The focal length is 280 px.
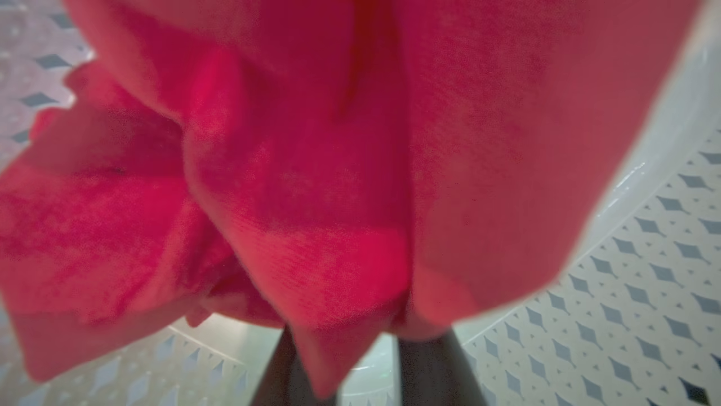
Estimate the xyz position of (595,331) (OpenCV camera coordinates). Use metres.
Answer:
(0.106, 0.063, 0.121)

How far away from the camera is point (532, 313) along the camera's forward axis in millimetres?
143

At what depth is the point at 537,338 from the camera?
13.5 centimetres

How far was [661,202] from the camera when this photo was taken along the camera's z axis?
125 millimetres

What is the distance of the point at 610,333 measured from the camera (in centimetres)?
11.6

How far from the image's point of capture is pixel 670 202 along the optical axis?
0.123 metres

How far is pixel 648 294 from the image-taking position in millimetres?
114

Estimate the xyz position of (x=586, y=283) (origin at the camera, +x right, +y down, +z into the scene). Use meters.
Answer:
(0.112, 0.045, 0.134)

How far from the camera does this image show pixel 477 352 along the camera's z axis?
0.149m

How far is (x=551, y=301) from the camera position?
0.459 feet

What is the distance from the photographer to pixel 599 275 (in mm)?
131

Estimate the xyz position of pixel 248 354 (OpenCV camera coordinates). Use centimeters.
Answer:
(-5.7, 8.1, 13.7)
